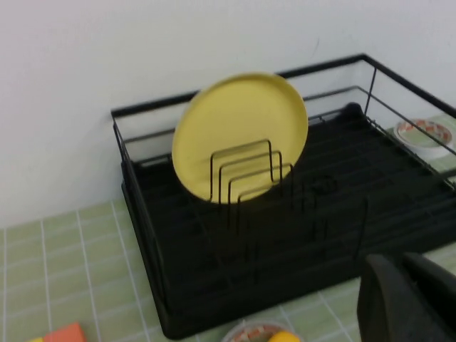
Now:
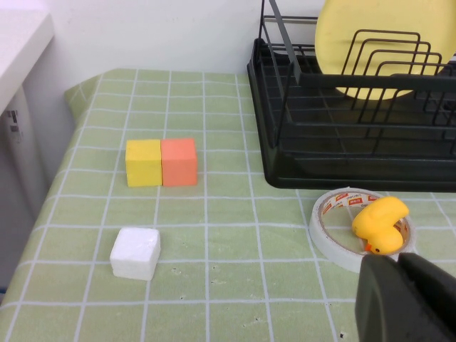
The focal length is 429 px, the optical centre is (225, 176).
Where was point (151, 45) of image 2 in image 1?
[13, 197]
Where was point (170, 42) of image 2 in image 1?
[33, 189]
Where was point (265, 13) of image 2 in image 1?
[123, 139]
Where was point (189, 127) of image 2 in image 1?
[74, 289]
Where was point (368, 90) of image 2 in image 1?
[238, 194]
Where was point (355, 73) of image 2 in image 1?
[223, 181]
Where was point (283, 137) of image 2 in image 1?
[169, 286]
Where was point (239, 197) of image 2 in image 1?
out of view
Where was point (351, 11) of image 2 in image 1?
[201, 132]
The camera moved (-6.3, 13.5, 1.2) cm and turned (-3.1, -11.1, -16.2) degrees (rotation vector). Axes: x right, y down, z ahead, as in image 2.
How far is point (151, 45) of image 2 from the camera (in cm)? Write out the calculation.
Same point in image 1: (13, 197)
Lens distortion: small
Corrected for the turn = (13, 197) rotated by (3.1, 11.1, 16.2) degrees = (113, 129)
Parallax in y = 129 - 45 = 84 px
Pixels from centre = 129 - 176 = -47 px
Depth = (focal length * move down - pixels from centre * move ahead) / parallax = (429 * 13.5 - (-47) * 1.2) / 84 = (5791.5 - (-56.4)) / 84 = 5847.9 / 84 = 69.6 cm
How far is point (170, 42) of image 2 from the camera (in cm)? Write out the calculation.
Same point in image 1: (33, 189)
Lens distortion: small
Corrected for the turn = (33, 189) rotated by (3.1, 11.1, 16.2) degrees = (131, 126)
Parallax in y = 126 - 42 = 84 px
Pixels from centre = 126 - 176 = -50 px
Depth = (focal length * move down - pixels from centre * move ahead) / parallax = (429 * 13.5 - (-50) * 1.2) / 84 = (5791.5 - (-60)) / 84 = 5851.5 / 84 = 69.7 cm
